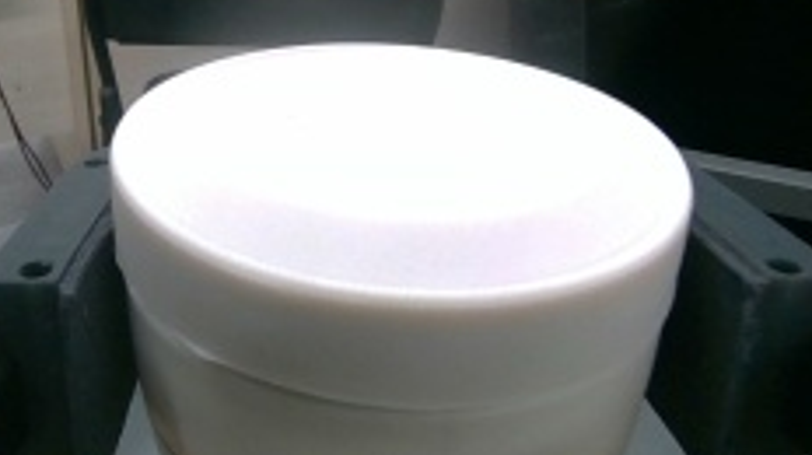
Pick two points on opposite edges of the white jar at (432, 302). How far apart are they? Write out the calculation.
Actual size ≈ 5.1 cm
Endpoints: (131, 302), (670, 302)
Apparent size = 670 − 131 = 539 px
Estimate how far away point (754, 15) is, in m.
1.281
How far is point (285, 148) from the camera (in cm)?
7.7
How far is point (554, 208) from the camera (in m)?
0.069
